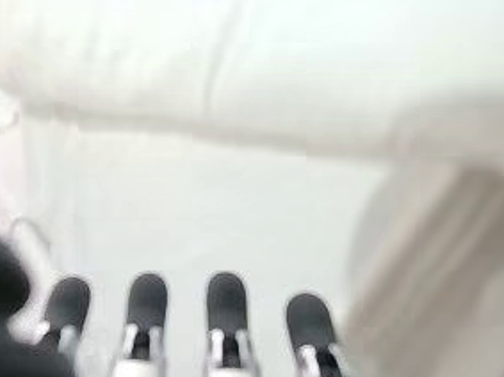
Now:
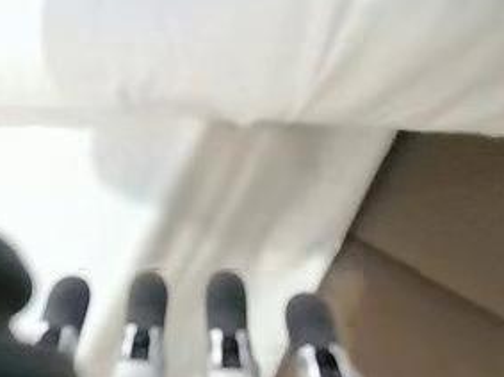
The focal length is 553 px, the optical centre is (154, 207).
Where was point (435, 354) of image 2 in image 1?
out of view
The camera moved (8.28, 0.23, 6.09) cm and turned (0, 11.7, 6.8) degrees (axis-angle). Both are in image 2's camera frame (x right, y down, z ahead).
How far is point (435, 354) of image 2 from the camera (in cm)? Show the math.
Same point in image 1: out of view, so can't triangulate
Depth by eye ≈ 38.0 cm
